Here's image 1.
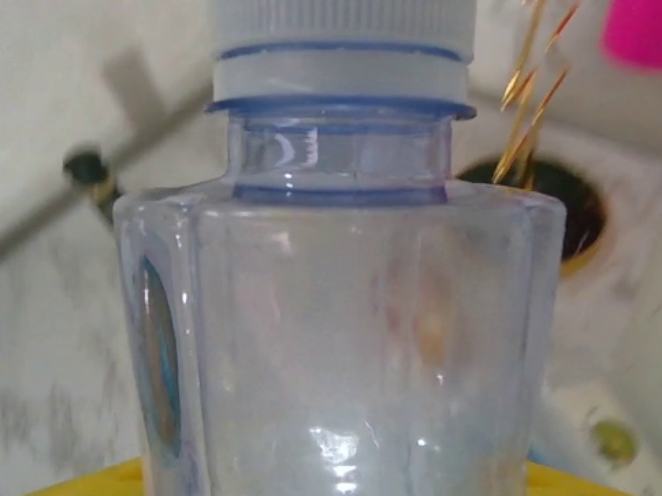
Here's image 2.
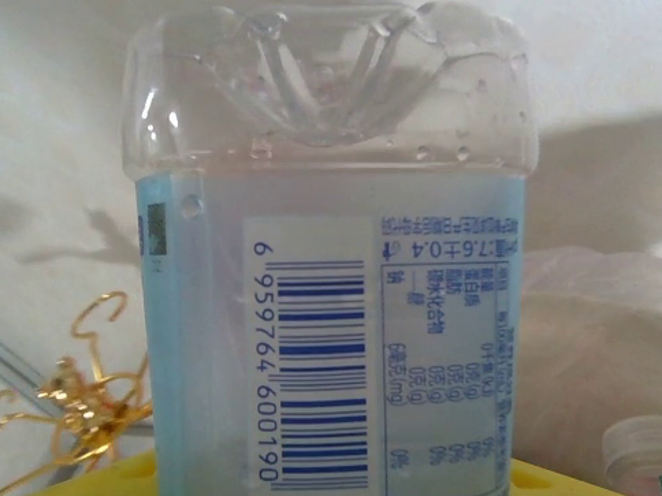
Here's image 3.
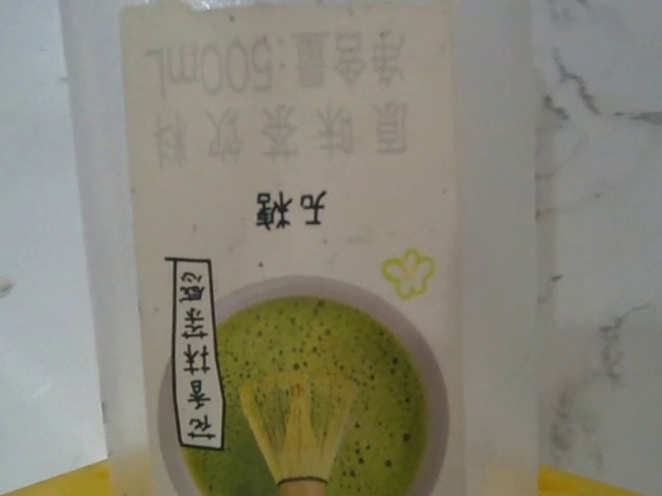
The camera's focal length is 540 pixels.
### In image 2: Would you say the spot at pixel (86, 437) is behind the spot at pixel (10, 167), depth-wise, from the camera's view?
No.

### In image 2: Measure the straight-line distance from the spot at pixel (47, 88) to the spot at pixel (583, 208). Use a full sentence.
The segment joining the spot at pixel (47, 88) and the spot at pixel (583, 208) has a length of 14.2in.

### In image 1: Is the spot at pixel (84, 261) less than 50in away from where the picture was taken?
Yes.

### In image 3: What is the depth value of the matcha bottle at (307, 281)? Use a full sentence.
The distance from the camera to the matcha bottle at (307, 281) is 2.2in.

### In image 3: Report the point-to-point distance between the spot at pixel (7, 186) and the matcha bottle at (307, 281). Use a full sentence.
distance from the spot at pixel (7, 186) to the matcha bottle at (307, 281) is roughly 3.6in

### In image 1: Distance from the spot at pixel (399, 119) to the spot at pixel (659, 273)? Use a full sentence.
Going straight from the spot at pixel (659, 273) to the spot at pixel (399, 119) covers 11.8in.

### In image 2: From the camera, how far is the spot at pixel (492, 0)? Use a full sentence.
The picture puts the spot at pixel (492, 0) at a depth of 10.1in.

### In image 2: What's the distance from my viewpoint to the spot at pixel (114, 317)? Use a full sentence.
The distance between the lens and the spot at pixel (114, 317) is 22.9in.

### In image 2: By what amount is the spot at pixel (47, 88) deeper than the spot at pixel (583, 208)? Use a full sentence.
Subtracting the depth of the spot at pixel (583, 208) from that of the spot at pixel (47, 88) gives 2.2in.

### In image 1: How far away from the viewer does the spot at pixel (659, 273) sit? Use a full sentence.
The camera's distance to the spot at pixel (659, 273) comes out to 12.0in.

